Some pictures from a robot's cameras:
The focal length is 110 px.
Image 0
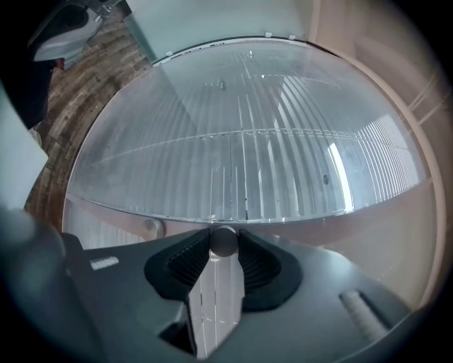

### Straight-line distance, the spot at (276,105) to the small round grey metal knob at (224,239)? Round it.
~11 inches

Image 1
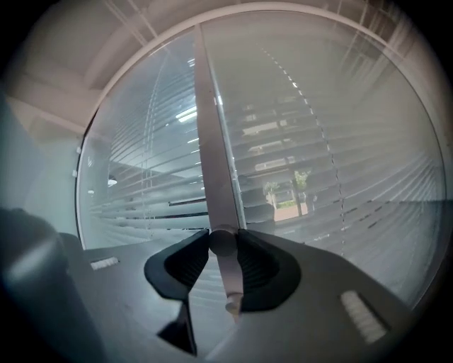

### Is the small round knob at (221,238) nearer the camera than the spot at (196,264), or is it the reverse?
The spot at (196,264)

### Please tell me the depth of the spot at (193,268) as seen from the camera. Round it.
~3 inches

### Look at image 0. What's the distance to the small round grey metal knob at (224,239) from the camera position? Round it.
~4 inches

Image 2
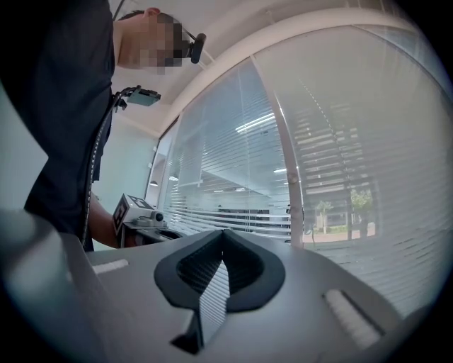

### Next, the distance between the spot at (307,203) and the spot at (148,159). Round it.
~80 inches

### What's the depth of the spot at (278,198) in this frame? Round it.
~12 inches

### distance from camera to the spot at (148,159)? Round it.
~61 inches

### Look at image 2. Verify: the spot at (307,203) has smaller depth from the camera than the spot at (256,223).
Yes

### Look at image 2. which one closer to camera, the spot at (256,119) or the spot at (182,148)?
The spot at (256,119)

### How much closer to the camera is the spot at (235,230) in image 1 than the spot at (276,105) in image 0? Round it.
4 inches

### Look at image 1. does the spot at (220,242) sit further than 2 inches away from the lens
Yes

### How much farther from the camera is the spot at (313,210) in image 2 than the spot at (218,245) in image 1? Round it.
5 inches

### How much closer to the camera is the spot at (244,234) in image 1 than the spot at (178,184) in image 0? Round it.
3 inches

